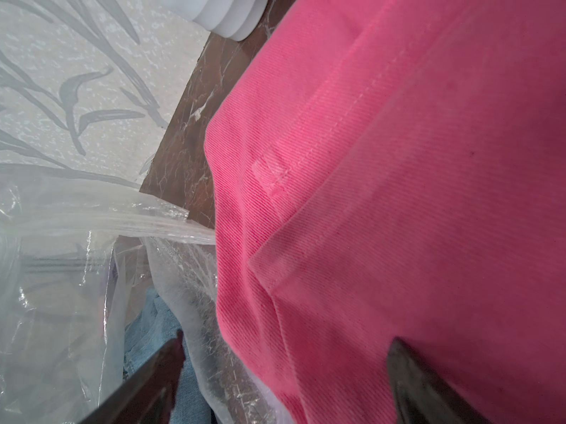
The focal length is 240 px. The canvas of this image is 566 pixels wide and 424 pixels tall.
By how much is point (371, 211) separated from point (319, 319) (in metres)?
0.049

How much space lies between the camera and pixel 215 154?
0.175m

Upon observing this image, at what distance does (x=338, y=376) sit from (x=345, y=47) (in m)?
0.135

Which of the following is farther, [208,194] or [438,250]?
[208,194]

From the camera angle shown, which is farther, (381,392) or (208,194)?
(208,194)

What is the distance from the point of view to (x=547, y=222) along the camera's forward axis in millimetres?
63

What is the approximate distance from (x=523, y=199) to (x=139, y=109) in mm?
602

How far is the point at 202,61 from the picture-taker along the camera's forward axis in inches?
16.58

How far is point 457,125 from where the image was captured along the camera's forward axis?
76 millimetres

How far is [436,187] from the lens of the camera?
3.02 inches

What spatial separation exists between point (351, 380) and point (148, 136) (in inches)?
24.11

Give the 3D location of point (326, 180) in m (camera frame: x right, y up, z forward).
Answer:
(0.019, 0.013, 0.105)

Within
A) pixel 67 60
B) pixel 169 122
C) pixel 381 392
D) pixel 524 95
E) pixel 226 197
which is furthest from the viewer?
pixel 169 122

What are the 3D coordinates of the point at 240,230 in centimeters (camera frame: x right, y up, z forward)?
(-2.7, -1.1, 15.2)

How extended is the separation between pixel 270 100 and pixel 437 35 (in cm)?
8.6

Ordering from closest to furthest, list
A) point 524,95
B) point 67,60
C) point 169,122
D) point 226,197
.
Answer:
point 524,95, point 226,197, point 67,60, point 169,122

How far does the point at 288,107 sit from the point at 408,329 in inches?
4.43

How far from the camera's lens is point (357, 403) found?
0.302ft

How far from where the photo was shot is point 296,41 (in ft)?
0.438

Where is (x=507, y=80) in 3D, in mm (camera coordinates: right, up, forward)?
(65, 36, 69)

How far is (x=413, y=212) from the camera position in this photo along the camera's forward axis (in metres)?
0.080

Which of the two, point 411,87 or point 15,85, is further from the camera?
point 15,85

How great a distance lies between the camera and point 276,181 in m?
0.126
